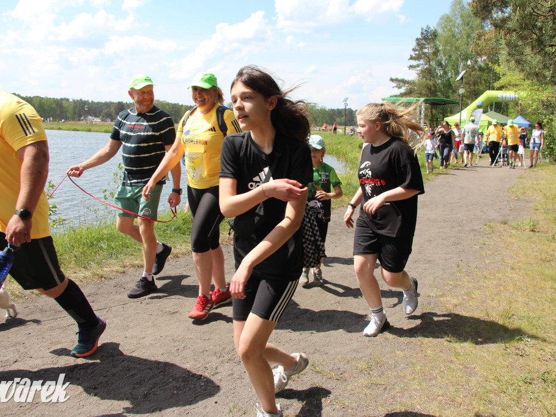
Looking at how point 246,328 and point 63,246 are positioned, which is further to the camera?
point 63,246

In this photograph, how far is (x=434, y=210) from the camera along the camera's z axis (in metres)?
9.80

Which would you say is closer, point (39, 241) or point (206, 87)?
point (39, 241)

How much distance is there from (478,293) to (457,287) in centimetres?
25

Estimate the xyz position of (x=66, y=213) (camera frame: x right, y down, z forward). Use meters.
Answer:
(-4.83, 0.12, 10.39)

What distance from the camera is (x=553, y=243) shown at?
6823mm

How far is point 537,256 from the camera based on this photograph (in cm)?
609

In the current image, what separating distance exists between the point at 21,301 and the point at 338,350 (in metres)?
3.23

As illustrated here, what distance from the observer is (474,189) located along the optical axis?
12703 millimetres

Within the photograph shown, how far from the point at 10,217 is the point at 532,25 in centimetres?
671

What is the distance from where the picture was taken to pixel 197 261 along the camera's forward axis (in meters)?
4.23

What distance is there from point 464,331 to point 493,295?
3.45 feet

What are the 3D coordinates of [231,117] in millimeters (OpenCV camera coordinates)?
(-426, -838, 4139)

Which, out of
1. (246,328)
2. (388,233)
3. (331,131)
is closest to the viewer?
(246,328)

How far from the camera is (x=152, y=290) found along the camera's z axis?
5001mm

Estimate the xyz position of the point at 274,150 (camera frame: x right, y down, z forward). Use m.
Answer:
(-0.02, -0.32, 2.46)

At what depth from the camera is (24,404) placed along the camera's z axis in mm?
2967

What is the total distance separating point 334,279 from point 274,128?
3290mm

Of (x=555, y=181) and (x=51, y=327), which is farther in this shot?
(x=555, y=181)

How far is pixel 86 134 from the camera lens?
6002 centimetres

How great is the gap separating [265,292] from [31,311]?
308cm

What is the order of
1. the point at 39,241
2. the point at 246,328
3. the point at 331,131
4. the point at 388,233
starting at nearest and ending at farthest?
the point at 246,328 < the point at 39,241 < the point at 388,233 < the point at 331,131

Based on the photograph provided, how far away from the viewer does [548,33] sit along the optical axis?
6.27 metres
